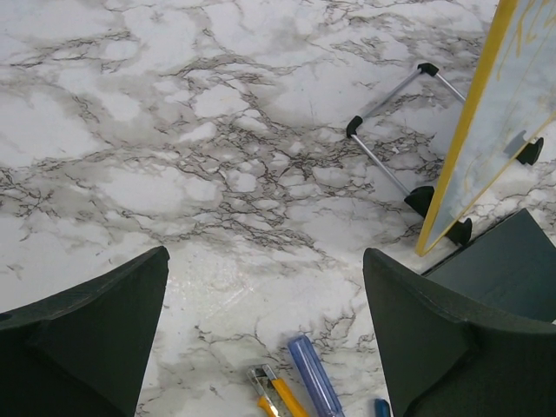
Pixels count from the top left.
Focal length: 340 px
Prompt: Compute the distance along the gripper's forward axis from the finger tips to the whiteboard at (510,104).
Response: roughly 116 mm

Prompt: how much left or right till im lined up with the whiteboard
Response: 159 mm right

